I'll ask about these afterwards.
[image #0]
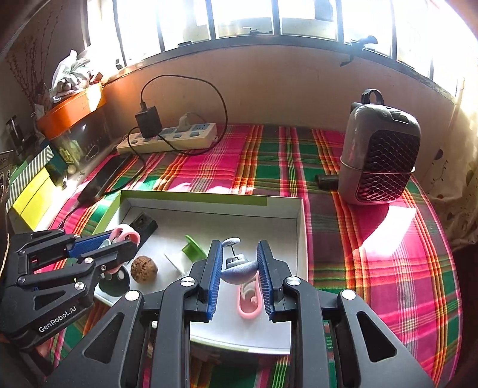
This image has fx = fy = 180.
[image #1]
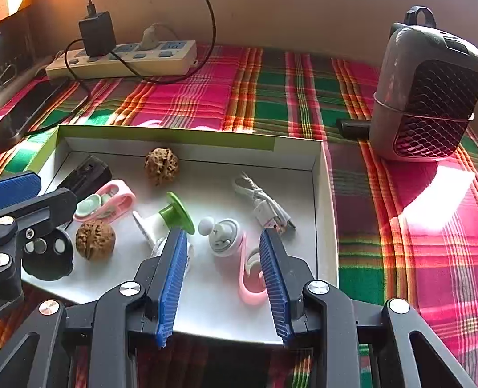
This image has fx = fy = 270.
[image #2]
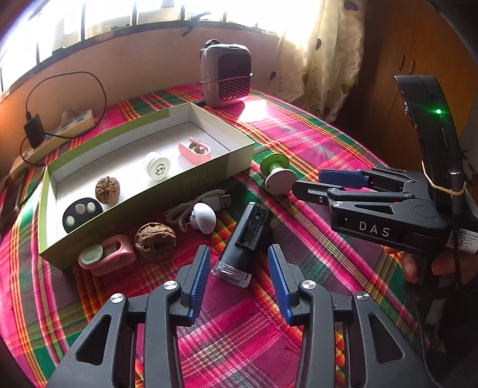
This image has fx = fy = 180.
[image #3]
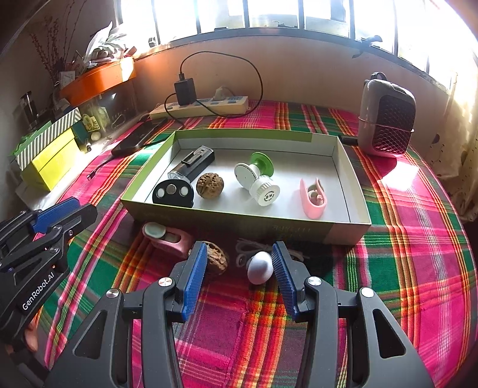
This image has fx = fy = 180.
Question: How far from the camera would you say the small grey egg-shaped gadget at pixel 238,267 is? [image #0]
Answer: 11.3 cm

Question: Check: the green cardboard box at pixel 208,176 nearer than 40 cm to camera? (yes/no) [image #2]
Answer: yes

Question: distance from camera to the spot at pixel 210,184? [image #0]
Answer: 26.6 cm

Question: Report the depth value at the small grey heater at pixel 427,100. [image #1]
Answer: 17.9 cm

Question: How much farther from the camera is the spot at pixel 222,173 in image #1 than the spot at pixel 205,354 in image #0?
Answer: 11.7 cm

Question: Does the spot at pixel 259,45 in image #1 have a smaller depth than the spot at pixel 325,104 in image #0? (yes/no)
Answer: no

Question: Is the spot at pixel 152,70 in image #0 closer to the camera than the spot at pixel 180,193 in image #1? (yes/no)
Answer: no

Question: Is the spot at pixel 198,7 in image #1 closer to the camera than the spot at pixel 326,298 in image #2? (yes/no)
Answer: no

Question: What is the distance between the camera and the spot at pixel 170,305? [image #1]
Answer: 8.2 cm

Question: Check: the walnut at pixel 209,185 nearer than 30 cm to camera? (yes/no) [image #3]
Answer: yes

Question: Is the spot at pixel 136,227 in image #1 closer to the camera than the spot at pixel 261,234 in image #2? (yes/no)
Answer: no

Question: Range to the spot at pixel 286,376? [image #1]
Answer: 13.4 cm

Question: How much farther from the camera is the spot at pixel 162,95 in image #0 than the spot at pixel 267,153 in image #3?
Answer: 14.9 cm

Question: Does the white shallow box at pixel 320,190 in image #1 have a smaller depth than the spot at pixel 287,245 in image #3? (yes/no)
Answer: no

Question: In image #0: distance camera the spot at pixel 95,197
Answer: 26.3 cm

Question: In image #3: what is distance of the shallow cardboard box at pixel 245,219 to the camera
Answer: 14.2 cm

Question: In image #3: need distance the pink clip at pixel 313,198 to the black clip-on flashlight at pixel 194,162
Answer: 14.4 cm

